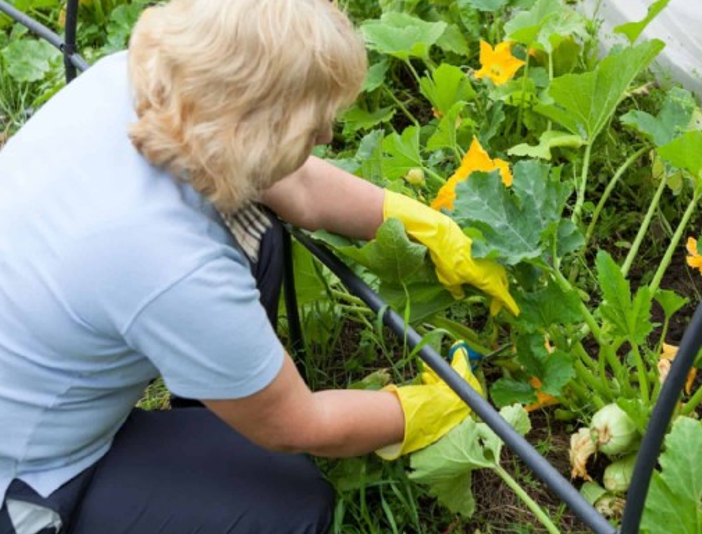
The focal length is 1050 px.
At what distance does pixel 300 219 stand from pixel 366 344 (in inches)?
15.5

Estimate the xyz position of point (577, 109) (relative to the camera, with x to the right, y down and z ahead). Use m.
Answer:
(0.44, -0.31, 2.03)

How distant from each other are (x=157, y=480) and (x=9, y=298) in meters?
0.41

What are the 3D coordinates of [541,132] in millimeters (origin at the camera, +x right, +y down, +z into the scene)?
(439, -309, 2404)

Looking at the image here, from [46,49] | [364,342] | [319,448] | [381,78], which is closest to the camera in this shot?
[319,448]

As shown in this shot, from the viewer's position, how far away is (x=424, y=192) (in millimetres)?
2299

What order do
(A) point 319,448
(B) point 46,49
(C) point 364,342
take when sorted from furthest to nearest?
(B) point 46,49 > (C) point 364,342 > (A) point 319,448

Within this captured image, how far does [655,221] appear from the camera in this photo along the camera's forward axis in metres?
2.37

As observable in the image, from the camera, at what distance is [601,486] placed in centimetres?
187

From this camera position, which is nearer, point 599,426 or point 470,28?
point 599,426

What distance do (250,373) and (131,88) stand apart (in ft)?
1.43

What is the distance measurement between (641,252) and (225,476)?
112 centimetres

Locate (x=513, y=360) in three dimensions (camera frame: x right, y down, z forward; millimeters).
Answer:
(309, 178, 1973)

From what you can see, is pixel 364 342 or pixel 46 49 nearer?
pixel 364 342

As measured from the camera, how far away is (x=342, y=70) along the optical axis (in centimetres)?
142

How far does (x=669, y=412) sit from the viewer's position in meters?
1.16

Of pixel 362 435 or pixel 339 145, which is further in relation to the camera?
pixel 339 145

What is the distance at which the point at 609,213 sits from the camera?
7.84 ft

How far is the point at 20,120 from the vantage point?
3204 millimetres

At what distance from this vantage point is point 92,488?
1668 millimetres

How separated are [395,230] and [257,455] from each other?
0.45 meters

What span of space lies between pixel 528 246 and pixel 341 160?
599 mm

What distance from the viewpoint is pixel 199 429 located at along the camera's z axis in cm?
182
